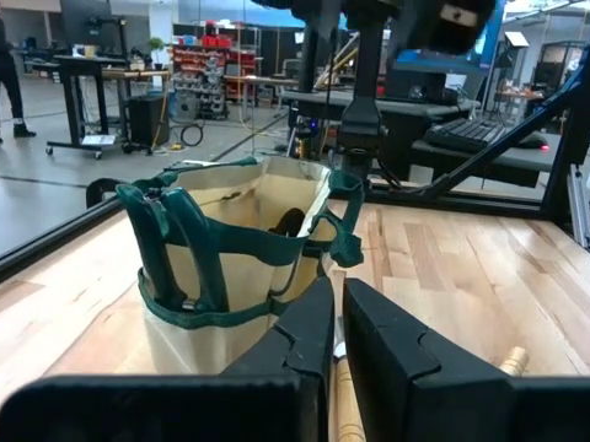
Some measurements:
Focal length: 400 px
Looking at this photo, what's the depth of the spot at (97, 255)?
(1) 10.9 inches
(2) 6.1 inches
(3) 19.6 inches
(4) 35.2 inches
3
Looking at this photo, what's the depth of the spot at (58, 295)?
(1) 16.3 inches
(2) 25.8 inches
1
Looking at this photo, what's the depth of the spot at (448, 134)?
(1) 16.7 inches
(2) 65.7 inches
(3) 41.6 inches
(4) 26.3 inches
3
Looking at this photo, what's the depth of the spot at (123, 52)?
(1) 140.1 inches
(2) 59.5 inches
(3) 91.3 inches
1
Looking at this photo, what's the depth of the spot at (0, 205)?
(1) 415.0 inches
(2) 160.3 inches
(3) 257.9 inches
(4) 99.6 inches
4
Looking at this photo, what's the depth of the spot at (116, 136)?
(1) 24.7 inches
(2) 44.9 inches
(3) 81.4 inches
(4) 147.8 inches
4
